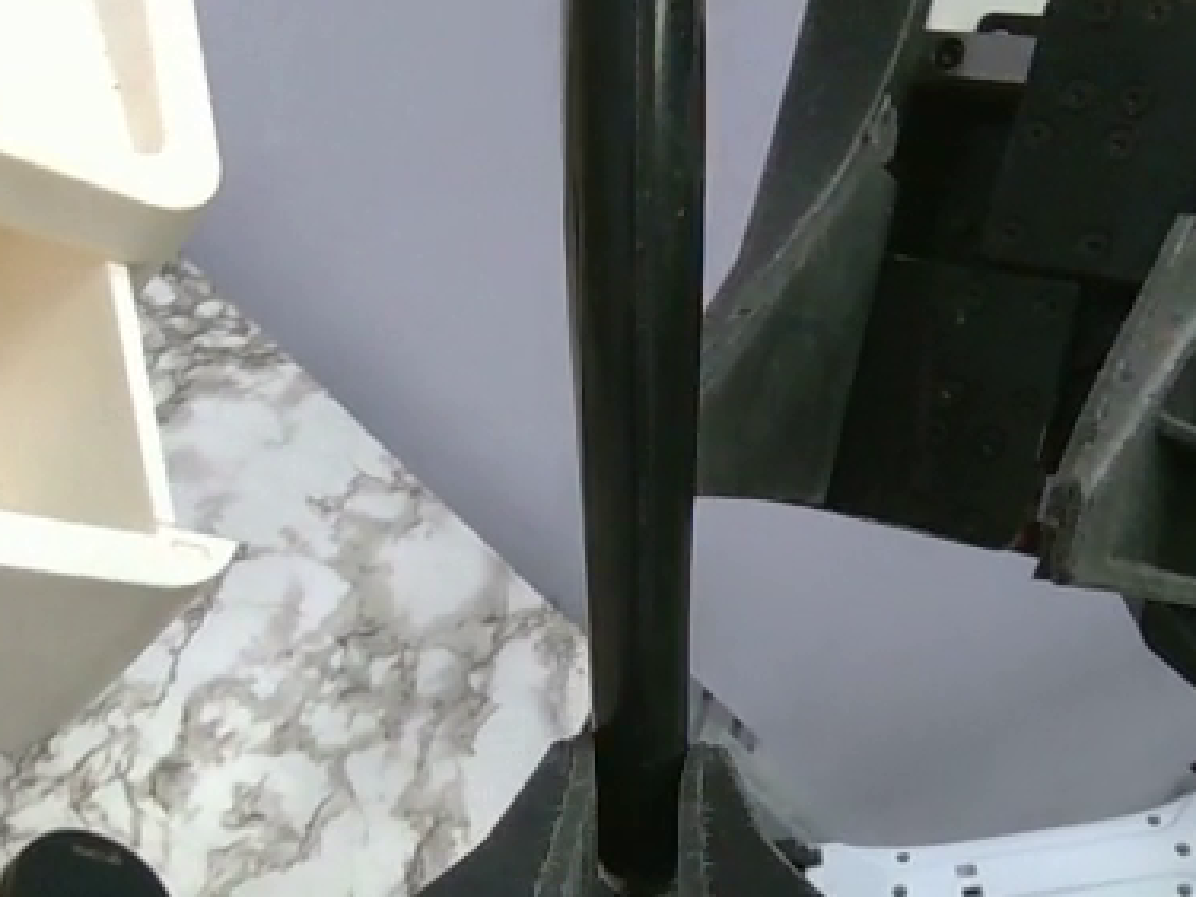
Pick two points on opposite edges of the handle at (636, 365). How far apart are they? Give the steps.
Physical size ≈ 1.3 cm
Endpoints: (574, 365), (695, 365)
Apparent size = 695 − 574 = 121 px
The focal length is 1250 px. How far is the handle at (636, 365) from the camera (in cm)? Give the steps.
Distance from the camera = focal length × physical size ÷ apparent size = 1250 × 1.3 ÷ 121 = 13.4 cm
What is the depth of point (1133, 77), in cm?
21.0
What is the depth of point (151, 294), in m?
0.68
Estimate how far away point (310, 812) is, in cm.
55.6
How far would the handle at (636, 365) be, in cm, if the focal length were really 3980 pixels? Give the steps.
Distance from the camera = focal length × physical size ÷ apparent size = 3980 × 1.3 ÷ 121 = 42.8 cm
